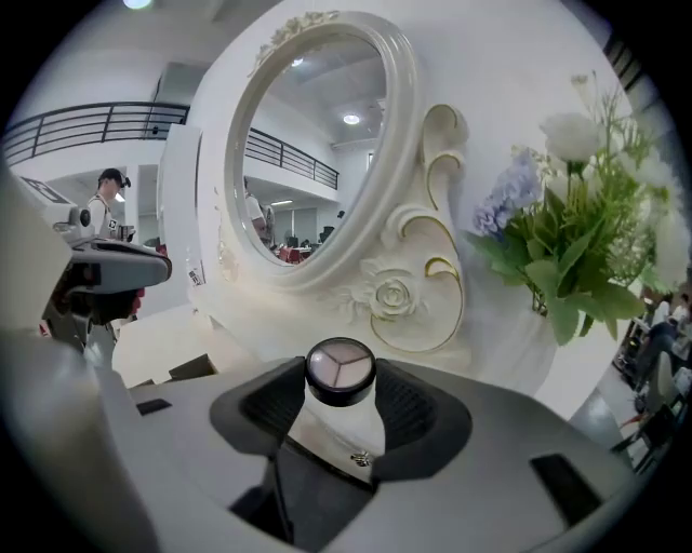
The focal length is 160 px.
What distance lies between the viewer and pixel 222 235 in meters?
0.438

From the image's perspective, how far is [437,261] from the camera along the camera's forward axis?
16.7 cm

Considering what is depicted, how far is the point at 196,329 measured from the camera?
371 mm

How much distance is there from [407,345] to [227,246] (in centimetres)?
52.2

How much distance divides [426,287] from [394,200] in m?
0.107

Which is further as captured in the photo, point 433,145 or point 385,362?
point 433,145

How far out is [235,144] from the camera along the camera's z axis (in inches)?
13.59

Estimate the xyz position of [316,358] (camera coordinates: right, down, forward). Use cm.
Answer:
(-1.6, 5.1, 10.0)

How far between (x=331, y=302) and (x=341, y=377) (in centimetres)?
17.6

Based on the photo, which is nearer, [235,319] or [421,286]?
[421,286]

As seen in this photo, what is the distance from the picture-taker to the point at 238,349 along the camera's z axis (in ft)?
1.090

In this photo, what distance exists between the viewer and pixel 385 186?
0.546ft

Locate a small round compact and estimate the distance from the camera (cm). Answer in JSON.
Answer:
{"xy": [340, 369], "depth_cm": 9.5}

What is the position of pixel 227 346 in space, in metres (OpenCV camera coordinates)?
(-0.278, 0.163, 0.336)

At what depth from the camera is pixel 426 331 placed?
0.607 feet

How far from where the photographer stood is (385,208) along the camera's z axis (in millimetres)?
175

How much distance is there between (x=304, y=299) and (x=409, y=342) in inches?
7.46

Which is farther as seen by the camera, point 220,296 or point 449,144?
point 220,296
